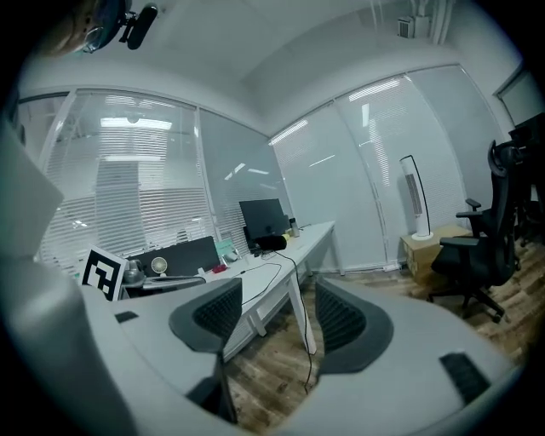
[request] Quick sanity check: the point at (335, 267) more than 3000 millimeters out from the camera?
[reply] no
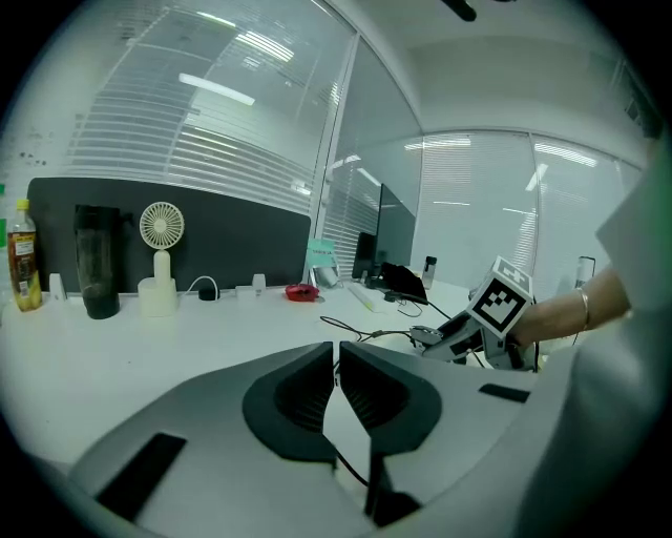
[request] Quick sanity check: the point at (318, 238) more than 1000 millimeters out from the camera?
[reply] no
